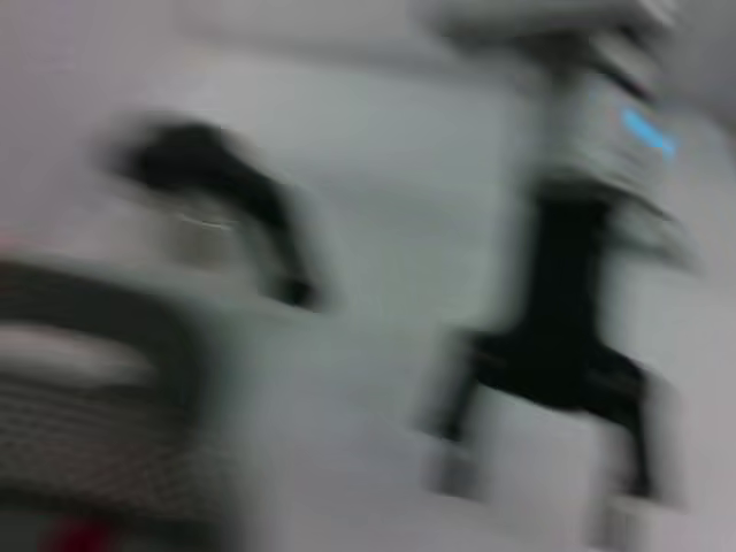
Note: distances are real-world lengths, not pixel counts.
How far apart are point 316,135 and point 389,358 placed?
1.028 feet

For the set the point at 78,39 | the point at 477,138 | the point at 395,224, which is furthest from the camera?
the point at 477,138

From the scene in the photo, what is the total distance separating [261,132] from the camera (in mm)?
733

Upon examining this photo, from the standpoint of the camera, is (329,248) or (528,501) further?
(329,248)

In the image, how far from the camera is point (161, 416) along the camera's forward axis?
13.18 inches

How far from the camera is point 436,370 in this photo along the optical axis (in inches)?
19.88

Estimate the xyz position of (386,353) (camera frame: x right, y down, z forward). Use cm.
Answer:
(2.0, 5.6, 51.5)

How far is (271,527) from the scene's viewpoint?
41.3 cm

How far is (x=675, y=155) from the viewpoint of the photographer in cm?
73.3

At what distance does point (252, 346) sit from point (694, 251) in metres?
0.392

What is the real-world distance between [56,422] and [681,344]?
43.4 cm

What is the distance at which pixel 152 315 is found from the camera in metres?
0.300

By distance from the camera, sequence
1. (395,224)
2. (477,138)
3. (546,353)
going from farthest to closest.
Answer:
(477,138) → (395,224) → (546,353)

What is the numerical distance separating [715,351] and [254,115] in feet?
1.638

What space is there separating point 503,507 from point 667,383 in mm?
167

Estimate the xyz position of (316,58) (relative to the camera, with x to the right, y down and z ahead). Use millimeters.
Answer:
(-50, -256, 819)

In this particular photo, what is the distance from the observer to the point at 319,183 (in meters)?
0.671

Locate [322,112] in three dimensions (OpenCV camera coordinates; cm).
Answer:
(-4.0, -18.2, 77.1)

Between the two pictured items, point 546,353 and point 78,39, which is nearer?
point 546,353

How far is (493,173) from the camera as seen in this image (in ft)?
2.281

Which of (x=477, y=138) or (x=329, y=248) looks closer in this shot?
(x=329, y=248)

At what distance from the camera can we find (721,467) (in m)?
0.456

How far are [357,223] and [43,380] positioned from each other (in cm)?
33.9
